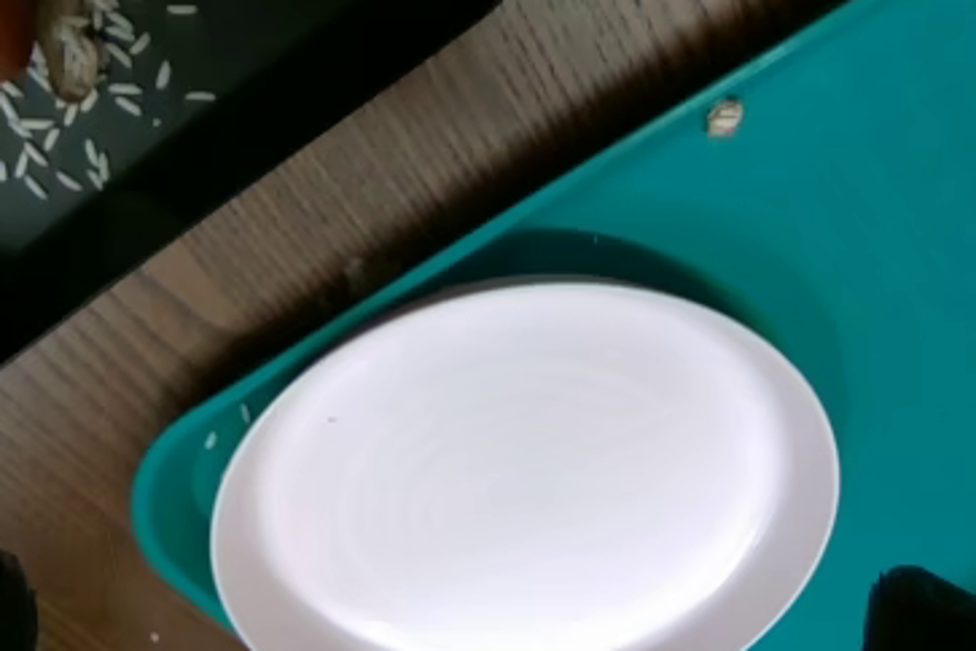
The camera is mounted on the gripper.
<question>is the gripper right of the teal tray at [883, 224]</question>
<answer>No.</answer>
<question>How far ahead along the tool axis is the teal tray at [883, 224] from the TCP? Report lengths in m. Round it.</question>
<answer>0.15</answer>
